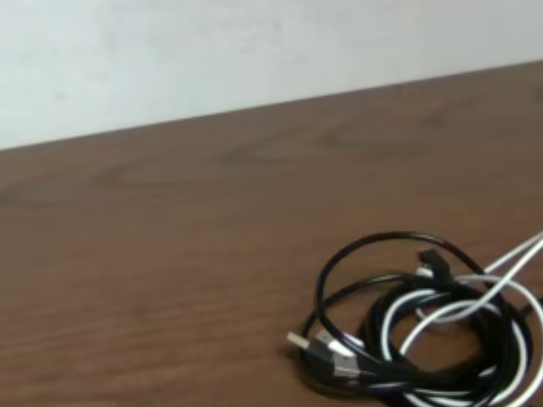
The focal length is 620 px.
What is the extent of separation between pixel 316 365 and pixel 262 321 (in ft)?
0.193

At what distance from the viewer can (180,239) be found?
1.445ft

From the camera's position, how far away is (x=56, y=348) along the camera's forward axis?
0.349 metres

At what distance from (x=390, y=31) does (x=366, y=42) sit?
1.15 inches

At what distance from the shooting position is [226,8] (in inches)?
23.14

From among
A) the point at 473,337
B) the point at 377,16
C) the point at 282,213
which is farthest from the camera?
the point at 377,16

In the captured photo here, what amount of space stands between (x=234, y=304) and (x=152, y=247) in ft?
0.290

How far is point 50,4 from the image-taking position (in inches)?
21.10

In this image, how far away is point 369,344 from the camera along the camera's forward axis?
1.098 ft

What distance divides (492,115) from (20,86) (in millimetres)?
445

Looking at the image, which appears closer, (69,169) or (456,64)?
(69,169)

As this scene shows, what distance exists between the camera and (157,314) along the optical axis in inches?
14.69

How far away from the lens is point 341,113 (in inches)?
24.60

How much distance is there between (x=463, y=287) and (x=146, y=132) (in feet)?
1.167

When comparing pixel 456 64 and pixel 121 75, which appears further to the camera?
pixel 456 64

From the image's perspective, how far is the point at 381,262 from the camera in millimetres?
412

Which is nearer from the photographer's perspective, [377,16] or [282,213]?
[282,213]

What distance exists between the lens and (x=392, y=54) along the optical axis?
668 mm

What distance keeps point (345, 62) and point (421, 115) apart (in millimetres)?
102

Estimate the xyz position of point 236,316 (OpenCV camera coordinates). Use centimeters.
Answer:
(-2.1, 6.7, 37.0)

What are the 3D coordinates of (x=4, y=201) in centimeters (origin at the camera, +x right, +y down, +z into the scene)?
(-21.7, -0.2, 49.5)

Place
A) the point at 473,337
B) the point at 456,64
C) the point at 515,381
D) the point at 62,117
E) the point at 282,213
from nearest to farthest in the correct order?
the point at 515,381, the point at 473,337, the point at 282,213, the point at 62,117, the point at 456,64

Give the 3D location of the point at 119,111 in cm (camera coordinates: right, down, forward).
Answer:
(-14.8, -8.9, 60.0)
